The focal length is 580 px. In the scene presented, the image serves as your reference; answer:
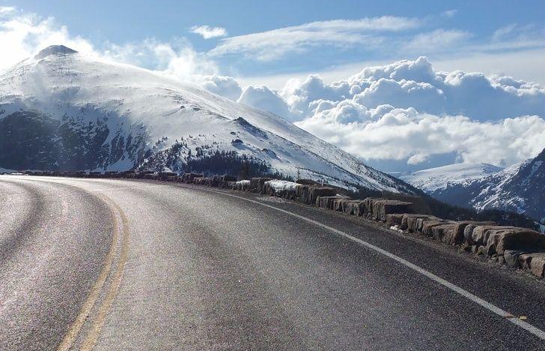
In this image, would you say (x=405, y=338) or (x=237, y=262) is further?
(x=237, y=262)

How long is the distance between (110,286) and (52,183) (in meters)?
27.2

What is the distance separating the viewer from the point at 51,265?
9.28 m

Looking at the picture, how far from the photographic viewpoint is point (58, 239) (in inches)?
470

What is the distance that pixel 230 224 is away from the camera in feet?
46.5

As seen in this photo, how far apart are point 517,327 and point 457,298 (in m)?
1.21

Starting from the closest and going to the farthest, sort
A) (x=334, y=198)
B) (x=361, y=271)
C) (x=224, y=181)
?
1. (x=361, y=271)
2. (x=334, y=198)
3. (x=224, y=181)

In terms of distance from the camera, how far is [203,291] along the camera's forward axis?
7.77m

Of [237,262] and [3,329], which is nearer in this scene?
[3,329]

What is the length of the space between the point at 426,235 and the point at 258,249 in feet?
13.4

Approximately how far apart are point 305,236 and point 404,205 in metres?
3.96

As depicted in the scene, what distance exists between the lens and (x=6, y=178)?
38.7 meters

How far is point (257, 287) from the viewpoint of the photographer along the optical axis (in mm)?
8054

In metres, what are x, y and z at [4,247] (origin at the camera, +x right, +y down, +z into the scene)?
(-5.38, 1.44, 11.08)

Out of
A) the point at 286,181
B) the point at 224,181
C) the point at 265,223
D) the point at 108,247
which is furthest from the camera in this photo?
the point at 224,181

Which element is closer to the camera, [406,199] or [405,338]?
[405,338]

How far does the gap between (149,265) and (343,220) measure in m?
6.98

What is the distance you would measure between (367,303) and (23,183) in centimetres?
2946

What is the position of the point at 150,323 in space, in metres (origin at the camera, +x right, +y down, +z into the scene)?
(-1.36, 1.65, 6.31)

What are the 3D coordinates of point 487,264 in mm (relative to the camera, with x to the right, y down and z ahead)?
(3437, 1457, 10014)

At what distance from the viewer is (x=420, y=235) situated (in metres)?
13.1

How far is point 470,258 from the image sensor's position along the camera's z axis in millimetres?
10563

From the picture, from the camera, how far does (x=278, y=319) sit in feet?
21.6
